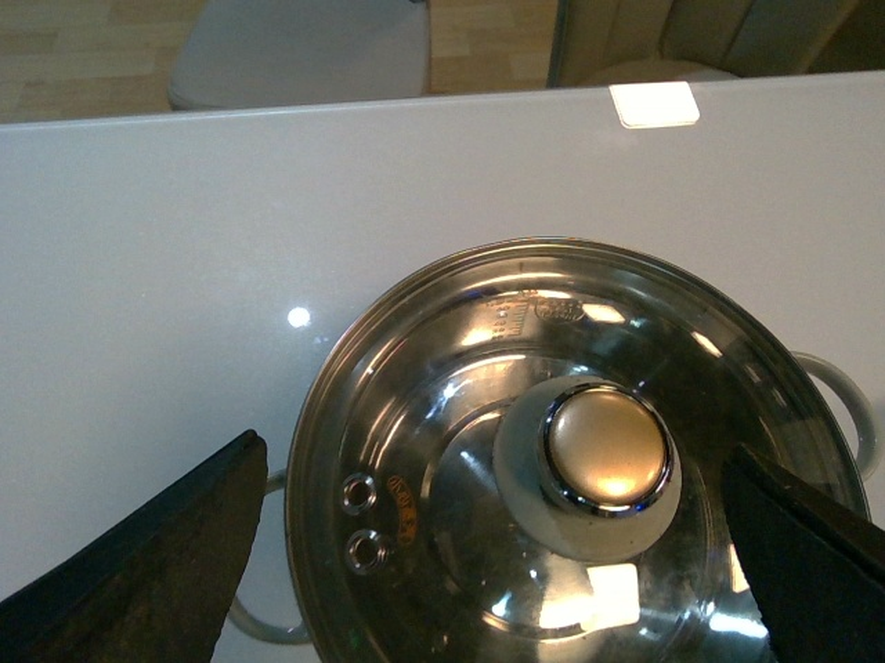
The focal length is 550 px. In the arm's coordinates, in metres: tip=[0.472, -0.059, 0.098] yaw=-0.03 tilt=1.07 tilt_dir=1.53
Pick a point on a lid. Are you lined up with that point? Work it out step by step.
Lid: at (520, 427)
Spot straight below the gripper: (440, 607)
Gap right in the picture ~ 0.023 m
Gap up in the picture ~ 0.044 m
Picture right, in the arm's axes = (cos(yaw), sin(yaw)) = (cos(-0.03), sin(-0.03)) = (1.000, -0.030)
Picture up, in the arm's axes = (-sin(yaw), cos(yaw)) = (0.030, 1.000)
Move = gap right * picture right + gap up * picture up = 0.023 * (1.000, -0.030) + 0.044 * (0.030, 1.000) = (0.024, 0.043) m
Target = tip + move = (0.472, -0.059) + (0.024, 0.043) = (0.496, -0.016) m
Distance to move = sqrt(0.024**2 + 0.043**2) = 0.049 m
Lined up (within 0.02 m)? 0.049 >= 0.02, so no
